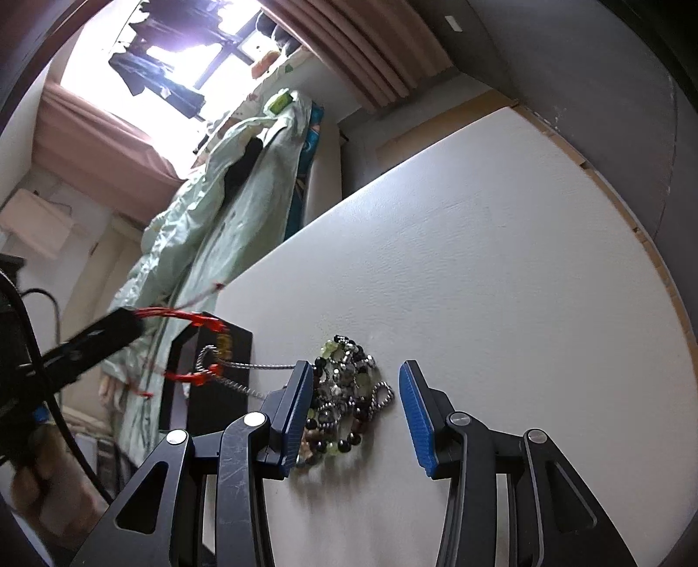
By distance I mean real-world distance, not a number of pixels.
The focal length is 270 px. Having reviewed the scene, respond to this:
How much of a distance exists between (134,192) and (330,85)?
162.6cm

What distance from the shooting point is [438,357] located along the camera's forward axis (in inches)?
5.02

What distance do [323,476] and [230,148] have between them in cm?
81.0

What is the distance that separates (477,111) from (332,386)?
116.4 centimetres

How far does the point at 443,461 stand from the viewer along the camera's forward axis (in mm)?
62

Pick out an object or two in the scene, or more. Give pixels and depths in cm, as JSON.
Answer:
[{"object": "tabletop", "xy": [502, 283], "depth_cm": 11.8}]

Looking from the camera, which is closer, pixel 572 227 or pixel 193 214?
pixel 572 227

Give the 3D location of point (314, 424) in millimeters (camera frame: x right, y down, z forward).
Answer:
(-23, 74, 148)

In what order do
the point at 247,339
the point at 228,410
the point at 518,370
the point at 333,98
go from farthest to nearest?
1. the point at 333,98
2. the point at 247,339
3. the point at 228,410
4. the point at 518,370

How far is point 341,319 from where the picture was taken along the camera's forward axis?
0.184m

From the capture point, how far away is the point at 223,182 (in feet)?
2.075

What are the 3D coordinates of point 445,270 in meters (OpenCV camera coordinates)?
(0.052, -0.017, 0.145)

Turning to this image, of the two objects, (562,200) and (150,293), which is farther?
(150,293)

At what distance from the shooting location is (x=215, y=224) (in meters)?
0.621

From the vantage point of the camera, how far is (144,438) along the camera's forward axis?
17.03 inches

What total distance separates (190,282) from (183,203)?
728 mm

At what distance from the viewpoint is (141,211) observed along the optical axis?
63.67 inches

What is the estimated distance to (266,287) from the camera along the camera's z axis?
10.83 inches
